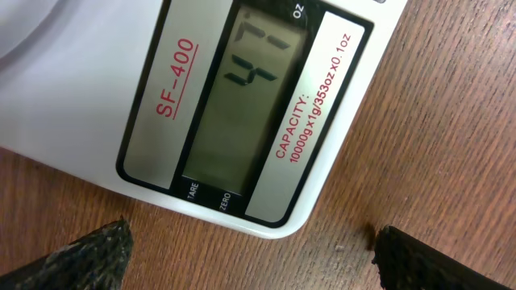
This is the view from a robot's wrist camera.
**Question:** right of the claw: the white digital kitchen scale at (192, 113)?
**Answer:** No

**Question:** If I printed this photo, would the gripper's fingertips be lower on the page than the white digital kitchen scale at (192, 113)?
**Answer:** Yes

